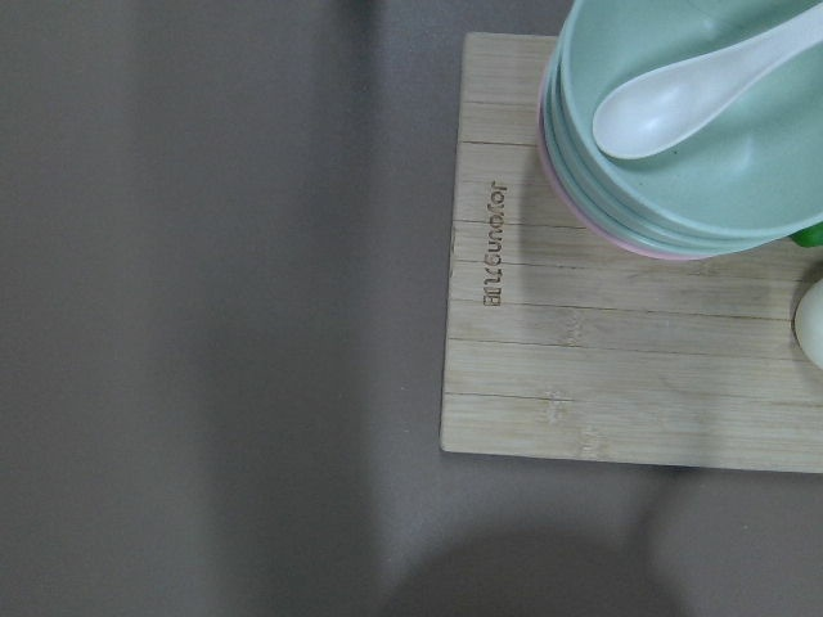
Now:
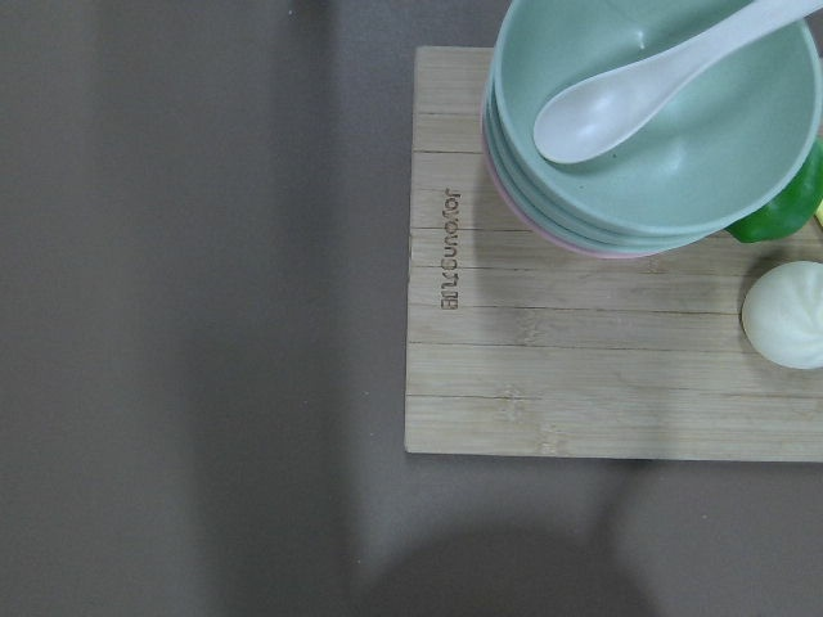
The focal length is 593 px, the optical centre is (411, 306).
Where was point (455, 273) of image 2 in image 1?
[499, 268]
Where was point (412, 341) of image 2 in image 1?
[452, 337]
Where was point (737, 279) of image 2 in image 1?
[790, 284]
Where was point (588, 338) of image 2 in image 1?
[634, 340]
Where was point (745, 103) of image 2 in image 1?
[818, 101]
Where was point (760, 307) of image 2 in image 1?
[814, 314]
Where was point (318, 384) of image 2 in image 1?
[353, 379]
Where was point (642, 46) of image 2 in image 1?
[710, 38]
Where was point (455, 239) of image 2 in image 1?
[500, 234]
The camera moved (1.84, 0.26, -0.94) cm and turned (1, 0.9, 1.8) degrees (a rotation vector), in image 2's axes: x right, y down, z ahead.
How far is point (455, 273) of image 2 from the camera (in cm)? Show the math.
In image 1: (499, 268)
Lens distortion: small
Corrected for the turn = (499, 268) rotated by (-1, -0.9, -1.8) degrees = (488, 276)
Disparity in x = 488 - 455 = 33 px
Pixels from centre = 488 - 411 = 77 px
Depth = (focal length × move right - pixels from centre × move ahead) / disparity = (593 × 1.84 - 77 × (-0.94)) / 33 = (1091.12 - (-72.38)) / 33 = 1163.5 / 33 = 35.3 cm
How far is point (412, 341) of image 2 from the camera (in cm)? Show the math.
In image 1: (452, 337)
Lens distortion: small
Corrected for the turn = (452, 337) rotated by (-1, -0.9, -1.8) degrees = (444, 346)
Disparity in x = 444 - 412 = 32 px
Pixels from centre = 444 - 411 = 33 px
Depth = (focal length × move right - pixels from centre × move ahead) / disparity = (593 × 1.84 - 33 × (-0.94)) / 32 = (1091.12 - (-31.02)) / 32 = 1122.14 / 32 = 35.1 cm
